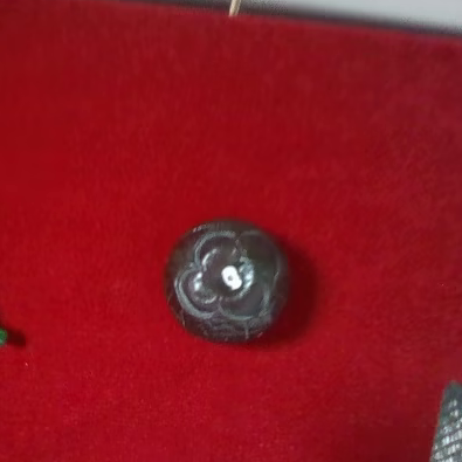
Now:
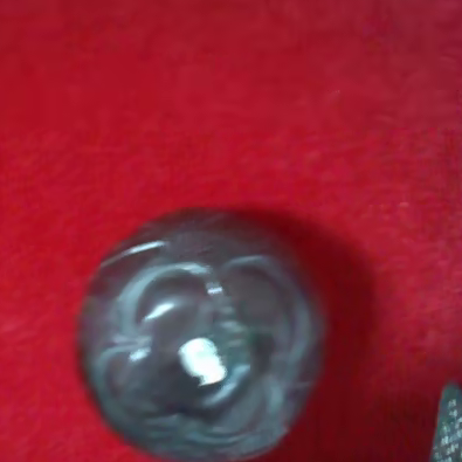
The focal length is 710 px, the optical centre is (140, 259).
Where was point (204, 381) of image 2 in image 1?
[232, 288]
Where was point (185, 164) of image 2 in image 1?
[218, 202]
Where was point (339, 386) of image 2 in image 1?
[299, 329]
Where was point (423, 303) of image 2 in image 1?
[345, 283]
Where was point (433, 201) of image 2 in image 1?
[349, 228]
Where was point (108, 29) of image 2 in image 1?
[180, 132]
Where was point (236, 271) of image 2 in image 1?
[248, 237]
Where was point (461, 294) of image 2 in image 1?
[365, 279]
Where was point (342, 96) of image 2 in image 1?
[300, 172]
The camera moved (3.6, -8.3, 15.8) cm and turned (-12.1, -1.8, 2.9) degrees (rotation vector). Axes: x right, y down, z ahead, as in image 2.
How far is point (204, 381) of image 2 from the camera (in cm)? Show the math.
Same point in image 1: (232, 288)
Lens distortion: small
With the camera's turn undone = (232, 288) rotated by (12.1, 1.8, -2.9) degrees = (254, 131)
Parallax in y = 131 - 381 = -250 px
Pixels from centre = 131 - 259 = -128 px
Depth = (focal length · move down - pixels from centre · move ahead) / parallax = (710 · (-8.3) - (-128) · 15.8) / (-250) = (-5893 - (-2022.4)) / (-250) = -3870.6 / (-250) = 15.5 cm
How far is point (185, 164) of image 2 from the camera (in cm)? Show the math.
Same point in image 1: (218, 202)
Lens distortion: small
With the camera's turn undone = (218, 202) rotated by (12.1, 1.8, -2.9) degrees = (237, 41)
Parallax in y = 41 - 164 = -123 px
Pixels from centre = 41 - 259 = -218 px
Depth = (focal length · move down - pixels from centre · move ahead) / parallax = (710 · (-8.3) - (-218) · 15.8) / (-123) = (-5893 - (-3444.4)) / (-123) = -2448.6 / (-123) = 19.9 cm
